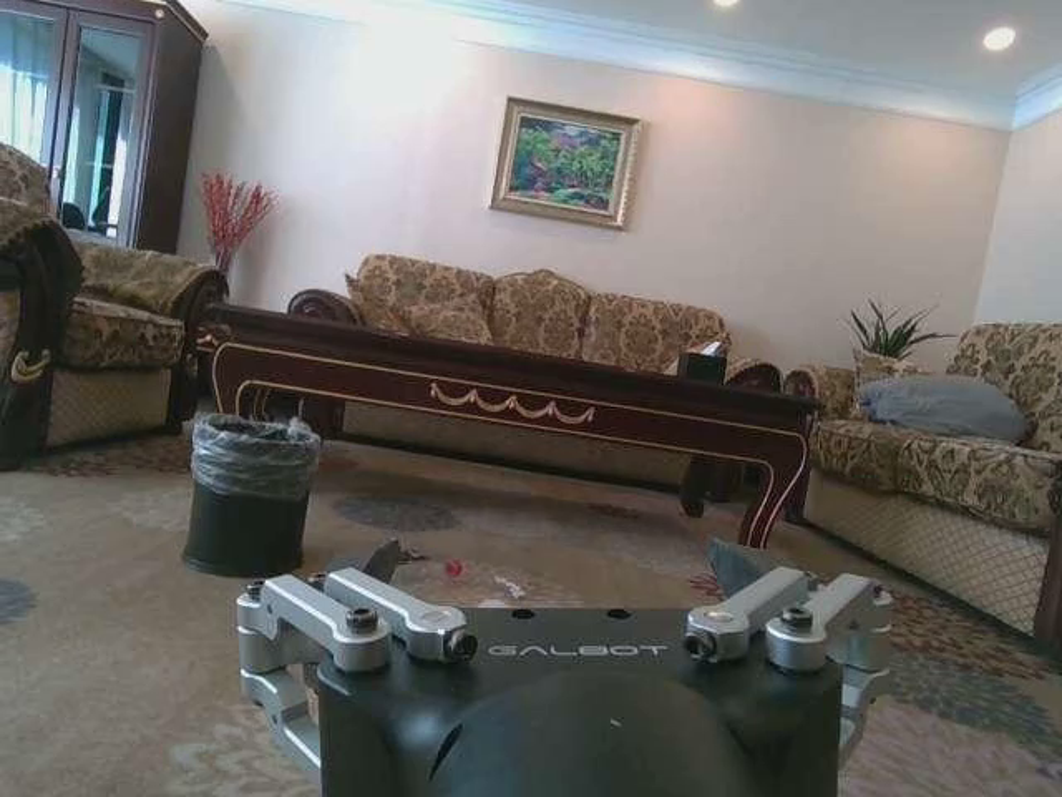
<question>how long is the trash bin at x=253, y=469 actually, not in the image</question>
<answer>I'd say 32.6 centimeters.</answer>
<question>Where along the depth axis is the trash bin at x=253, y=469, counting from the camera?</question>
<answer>That's 119.2 centimeters.</answer>
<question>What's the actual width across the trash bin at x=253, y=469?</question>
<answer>Around 20.1 centimeters across.</answer>
